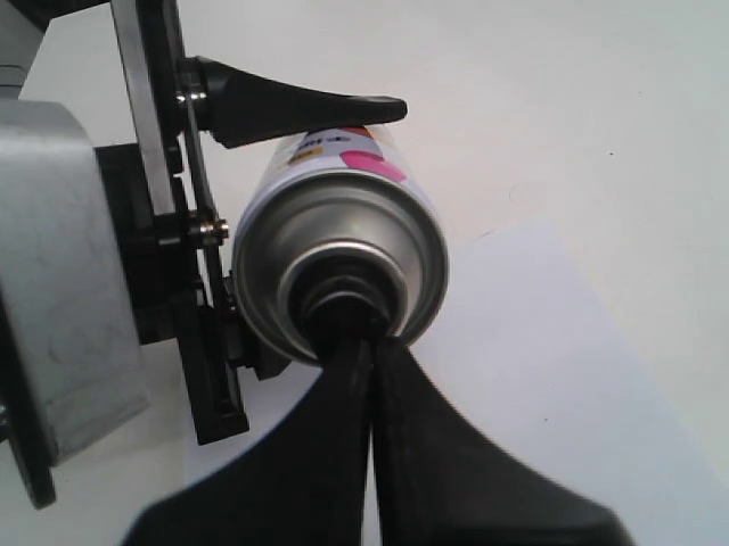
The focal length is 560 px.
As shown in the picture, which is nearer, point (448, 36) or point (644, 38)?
point (644, 38)

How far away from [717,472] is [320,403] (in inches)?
8.65

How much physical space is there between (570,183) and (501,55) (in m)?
0.171

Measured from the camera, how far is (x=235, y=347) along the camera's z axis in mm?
214

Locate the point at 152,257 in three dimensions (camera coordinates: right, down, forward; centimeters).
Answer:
(-6.6, 0.2, 17.7)

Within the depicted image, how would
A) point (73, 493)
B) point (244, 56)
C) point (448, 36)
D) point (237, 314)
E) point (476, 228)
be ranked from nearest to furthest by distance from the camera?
point (237, 314)
point (73, 493)
point (476, 228)
point (448, 36)
point (244, 56)

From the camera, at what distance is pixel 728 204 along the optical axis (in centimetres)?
32.4

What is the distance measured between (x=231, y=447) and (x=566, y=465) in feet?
0.522

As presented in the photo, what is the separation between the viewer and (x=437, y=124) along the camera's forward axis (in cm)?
43.2

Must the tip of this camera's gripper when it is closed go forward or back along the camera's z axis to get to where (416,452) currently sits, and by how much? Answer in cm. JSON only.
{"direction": "back", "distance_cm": 4.8}

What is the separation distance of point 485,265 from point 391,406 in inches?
9.80

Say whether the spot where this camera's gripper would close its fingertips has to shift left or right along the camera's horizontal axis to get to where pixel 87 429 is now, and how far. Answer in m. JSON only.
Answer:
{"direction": "left", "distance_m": 0.069}

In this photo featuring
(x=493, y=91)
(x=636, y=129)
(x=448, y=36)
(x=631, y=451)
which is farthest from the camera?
(x=448, y=36)

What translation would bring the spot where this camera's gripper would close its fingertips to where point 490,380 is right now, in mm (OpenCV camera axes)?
(61, 31, 157)

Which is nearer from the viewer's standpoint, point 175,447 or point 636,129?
point 175,447

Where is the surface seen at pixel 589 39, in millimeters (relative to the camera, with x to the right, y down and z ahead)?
(186, -173, 465)

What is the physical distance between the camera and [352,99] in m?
0.197

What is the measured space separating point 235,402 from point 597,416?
16.1cm

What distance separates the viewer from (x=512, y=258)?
326 mm

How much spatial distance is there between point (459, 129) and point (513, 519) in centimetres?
39.0

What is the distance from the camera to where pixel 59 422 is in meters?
0.133

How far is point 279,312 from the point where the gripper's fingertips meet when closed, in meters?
0.039

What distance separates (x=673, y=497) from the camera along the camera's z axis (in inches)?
8.98

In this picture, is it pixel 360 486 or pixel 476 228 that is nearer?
pixel 360 486

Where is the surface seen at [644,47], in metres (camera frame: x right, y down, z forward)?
(0.219, -0.158, 0.442)

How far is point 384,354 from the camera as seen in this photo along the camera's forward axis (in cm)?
10.5

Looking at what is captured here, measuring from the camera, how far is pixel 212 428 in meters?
0.219
